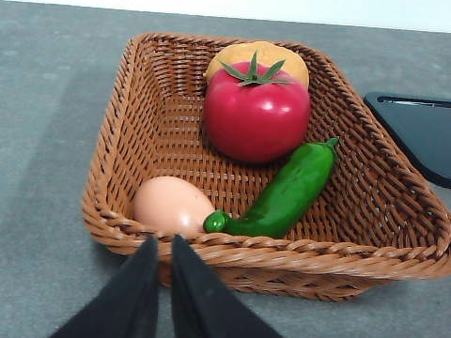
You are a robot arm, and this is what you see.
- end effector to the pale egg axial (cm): 10.9
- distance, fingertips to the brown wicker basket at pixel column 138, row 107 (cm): 22.5
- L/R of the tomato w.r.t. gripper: right
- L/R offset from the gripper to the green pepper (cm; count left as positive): -7.7
